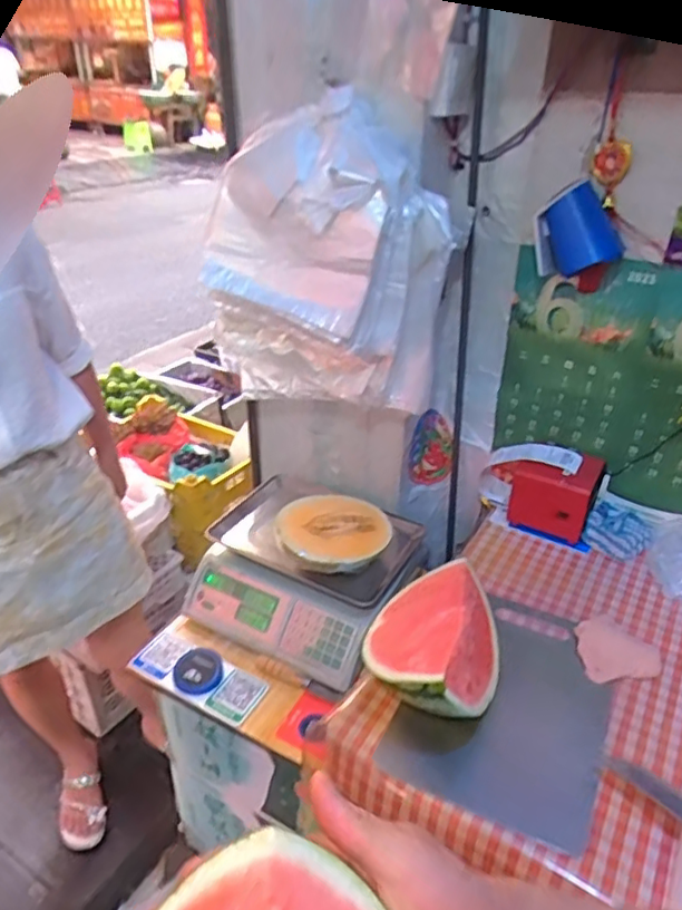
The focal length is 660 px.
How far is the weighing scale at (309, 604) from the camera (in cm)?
117.2
